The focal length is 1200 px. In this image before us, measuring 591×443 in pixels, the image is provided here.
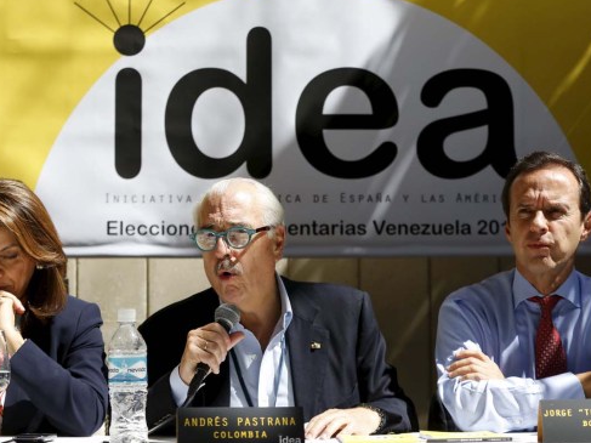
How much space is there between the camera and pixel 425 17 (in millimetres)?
4047

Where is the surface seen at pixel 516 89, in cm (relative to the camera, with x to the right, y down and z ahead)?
(75, -45, 405)

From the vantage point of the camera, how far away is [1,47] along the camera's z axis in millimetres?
4004

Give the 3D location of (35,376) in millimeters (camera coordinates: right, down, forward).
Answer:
(-658, 393, 3035)

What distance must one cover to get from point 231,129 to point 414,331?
42.9 inches

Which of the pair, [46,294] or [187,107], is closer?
[46,294]

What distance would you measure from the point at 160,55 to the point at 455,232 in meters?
1.16

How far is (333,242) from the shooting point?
402 centimetres

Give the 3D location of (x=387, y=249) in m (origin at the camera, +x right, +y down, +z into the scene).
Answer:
(0.31, 0.09, 4.03)

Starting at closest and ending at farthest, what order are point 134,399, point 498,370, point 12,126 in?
1. point 134,399
2. point 498,370
3. point 12,126

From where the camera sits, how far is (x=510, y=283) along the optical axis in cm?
351

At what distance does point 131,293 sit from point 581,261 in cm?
168

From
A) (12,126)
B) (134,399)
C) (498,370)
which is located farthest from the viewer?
(12,126)

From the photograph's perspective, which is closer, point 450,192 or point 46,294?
point 46,294

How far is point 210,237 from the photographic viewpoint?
3203 millimetres

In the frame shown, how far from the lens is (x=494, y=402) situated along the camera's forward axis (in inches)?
119

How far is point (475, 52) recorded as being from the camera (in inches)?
159

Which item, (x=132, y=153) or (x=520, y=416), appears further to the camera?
(x=132, y=153)

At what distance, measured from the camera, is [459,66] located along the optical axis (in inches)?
159

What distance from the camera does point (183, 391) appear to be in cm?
298

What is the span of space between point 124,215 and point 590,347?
5.22ft

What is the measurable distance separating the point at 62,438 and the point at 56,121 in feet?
4.74

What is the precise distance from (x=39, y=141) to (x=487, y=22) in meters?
1.56
